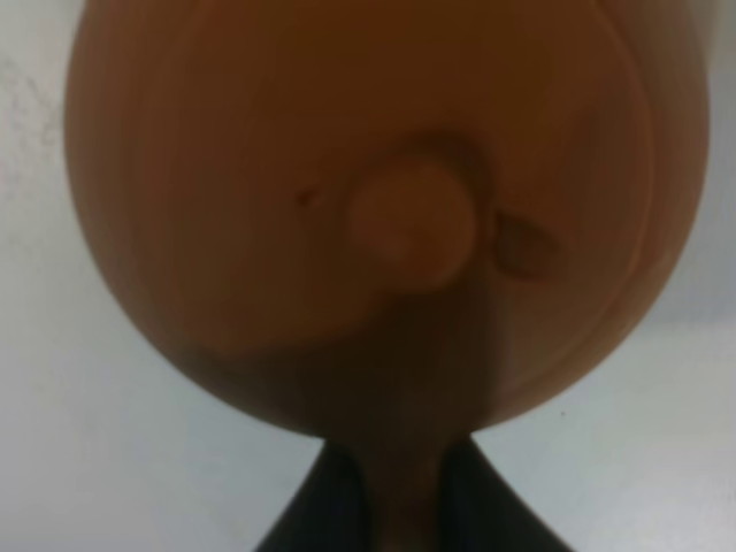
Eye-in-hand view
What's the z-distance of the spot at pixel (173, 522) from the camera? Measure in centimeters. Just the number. 18.6
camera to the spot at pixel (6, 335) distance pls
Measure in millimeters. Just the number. 162
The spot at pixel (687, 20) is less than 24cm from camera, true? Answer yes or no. Yes.
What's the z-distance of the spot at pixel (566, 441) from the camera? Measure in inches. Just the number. 7.0
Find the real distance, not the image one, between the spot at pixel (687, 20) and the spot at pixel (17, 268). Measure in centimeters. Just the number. 14.7
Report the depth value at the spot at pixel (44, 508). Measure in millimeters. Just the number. 183
